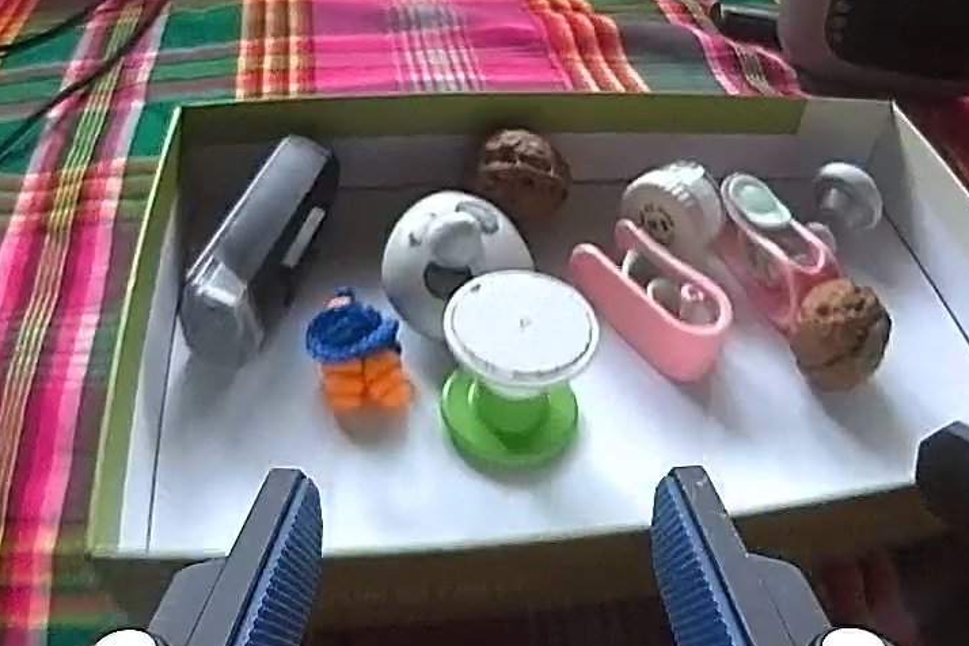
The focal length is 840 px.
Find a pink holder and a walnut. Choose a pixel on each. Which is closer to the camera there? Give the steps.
Pink holder: pixel (662, 304), depth ≈ 22.3 cm
Walnut: pixel (843, 329), depth ≈ 20.1 cm
Compare the depths: 20.1 < 22.3
Answer: walnut
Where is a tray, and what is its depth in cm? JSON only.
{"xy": [813, 470], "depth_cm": 19.7}
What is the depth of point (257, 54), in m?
0.319
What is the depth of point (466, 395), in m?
0.200
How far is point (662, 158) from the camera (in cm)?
26.9
